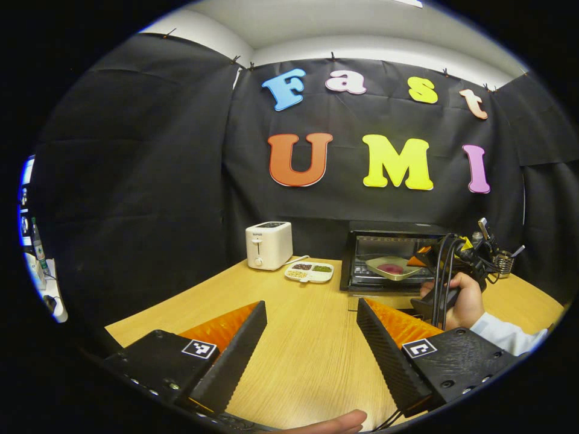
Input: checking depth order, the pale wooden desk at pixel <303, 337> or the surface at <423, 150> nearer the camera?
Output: The pale wooden desk at pixel <303, 337>
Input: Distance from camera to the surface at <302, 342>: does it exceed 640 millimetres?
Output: No
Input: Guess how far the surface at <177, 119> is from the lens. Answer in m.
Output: Roughly 0.59 metres
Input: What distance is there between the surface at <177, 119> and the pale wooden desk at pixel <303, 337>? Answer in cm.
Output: Roughly 91 centimetres
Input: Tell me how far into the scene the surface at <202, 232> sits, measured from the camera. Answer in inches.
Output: Roughly 31 inches
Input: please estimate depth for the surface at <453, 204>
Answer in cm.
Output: Roughly 63 centimetres
